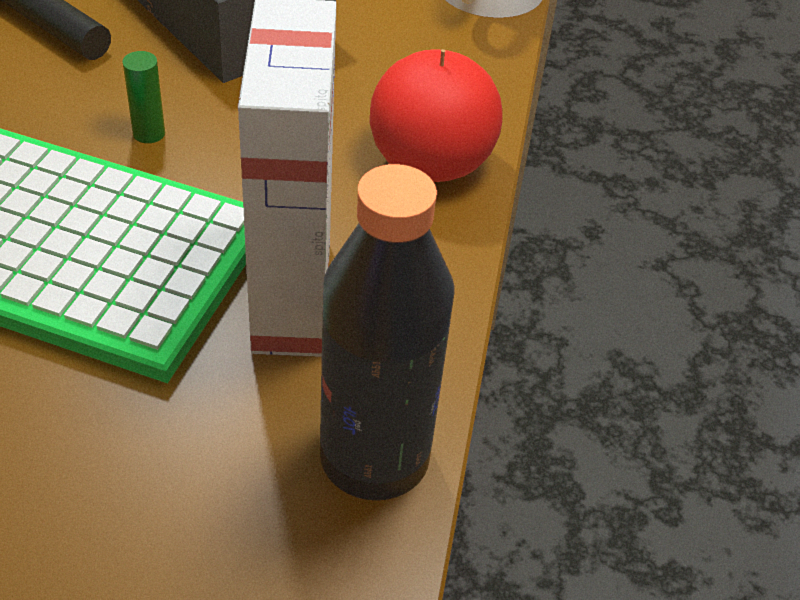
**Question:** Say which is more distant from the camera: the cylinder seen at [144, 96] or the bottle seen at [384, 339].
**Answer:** the cylinder

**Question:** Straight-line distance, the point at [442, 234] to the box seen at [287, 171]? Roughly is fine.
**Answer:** 183 mm

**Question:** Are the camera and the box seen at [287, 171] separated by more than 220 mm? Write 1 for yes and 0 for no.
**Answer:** 1

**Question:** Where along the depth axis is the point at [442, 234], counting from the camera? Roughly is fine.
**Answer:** 662 mm

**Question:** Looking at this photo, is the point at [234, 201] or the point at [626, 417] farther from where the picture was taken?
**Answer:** the point at [626, 417]

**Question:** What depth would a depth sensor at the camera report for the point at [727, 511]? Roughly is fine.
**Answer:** 1515 mm

